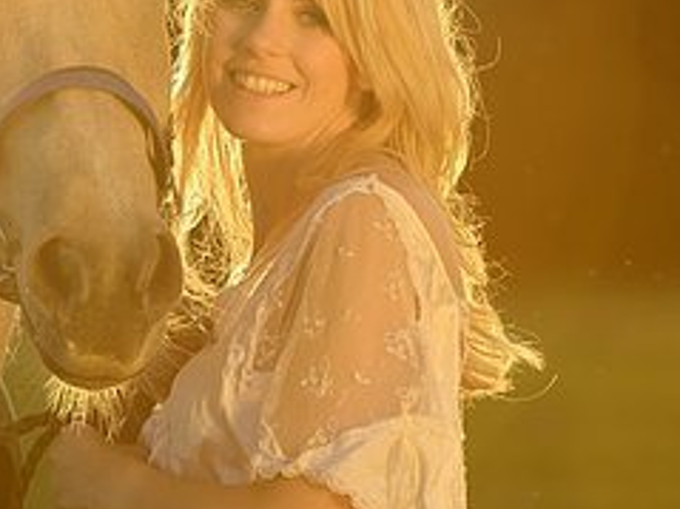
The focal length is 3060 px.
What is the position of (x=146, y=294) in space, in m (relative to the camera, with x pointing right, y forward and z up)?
(-0.24, 3.81, -0.05)

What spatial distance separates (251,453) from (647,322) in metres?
31.0

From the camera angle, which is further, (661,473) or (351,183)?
(661,473)

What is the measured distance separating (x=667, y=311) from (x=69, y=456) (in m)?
32.9

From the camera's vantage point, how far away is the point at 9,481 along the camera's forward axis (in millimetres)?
4625

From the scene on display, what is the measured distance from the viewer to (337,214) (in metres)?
4.31

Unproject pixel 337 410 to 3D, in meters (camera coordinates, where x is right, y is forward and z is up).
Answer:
(0.00, 4.25, -0.22)

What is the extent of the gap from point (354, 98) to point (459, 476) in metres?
0.59

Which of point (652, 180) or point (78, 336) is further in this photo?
point (652, 180)

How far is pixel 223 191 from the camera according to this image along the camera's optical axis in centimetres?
484

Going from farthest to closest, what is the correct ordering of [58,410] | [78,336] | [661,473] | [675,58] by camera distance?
[675,58], [661,473], [58,410], [78,336]

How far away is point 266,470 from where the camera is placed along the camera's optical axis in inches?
167

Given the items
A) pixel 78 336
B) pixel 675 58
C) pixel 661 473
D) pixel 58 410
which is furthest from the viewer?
pixel 675 58

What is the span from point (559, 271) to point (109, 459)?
35862 millimetres

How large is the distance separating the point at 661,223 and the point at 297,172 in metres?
38.0

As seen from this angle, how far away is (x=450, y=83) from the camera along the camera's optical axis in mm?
4530

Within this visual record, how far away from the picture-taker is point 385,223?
14.1ft

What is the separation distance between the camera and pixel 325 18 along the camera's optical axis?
4469 mm

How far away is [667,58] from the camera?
40793 mm

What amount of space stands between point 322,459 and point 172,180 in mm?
445

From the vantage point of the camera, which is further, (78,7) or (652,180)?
(652,180)

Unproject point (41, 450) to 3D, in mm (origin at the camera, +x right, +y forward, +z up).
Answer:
(-435, 4457, -286)

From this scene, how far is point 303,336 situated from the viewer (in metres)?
4.28
